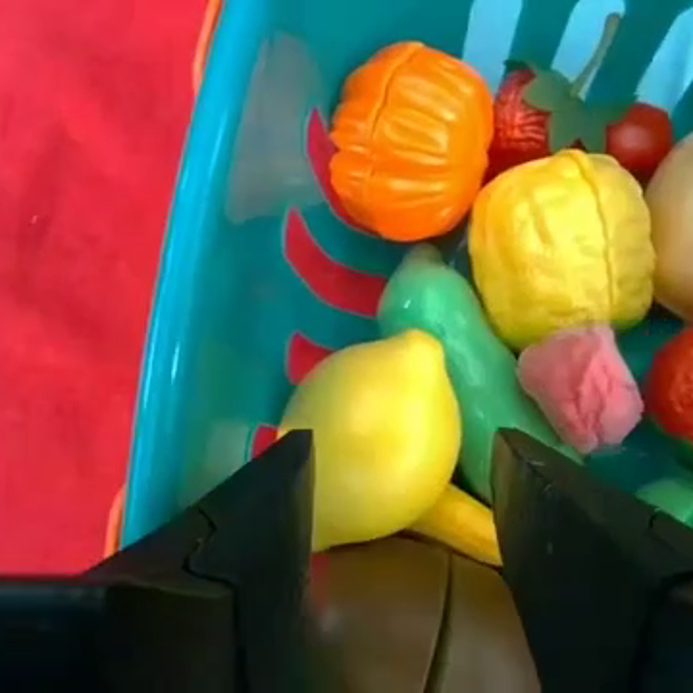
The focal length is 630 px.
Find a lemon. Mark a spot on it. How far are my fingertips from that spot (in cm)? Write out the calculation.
Where the fingertips would meet: at (408, 463), depth ≈ 11.0 cm
Lemon: at (372, 432), depth ≈ 13.4 cm
Forward = object depth - fingertip depth = 13.4 - 11.0 = 2.4 cm
Right of the fingertips ≈ -0.5 cm
Down from the fingertips ≈ -0.2 cm
Straight-line distance = √(forward² + right² + down²) = √(2.4² + (-0.5)² + (-0.2)²) = 2.5 cm
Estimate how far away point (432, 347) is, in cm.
14.1
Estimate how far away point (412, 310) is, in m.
0.155
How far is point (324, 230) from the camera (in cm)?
16.6
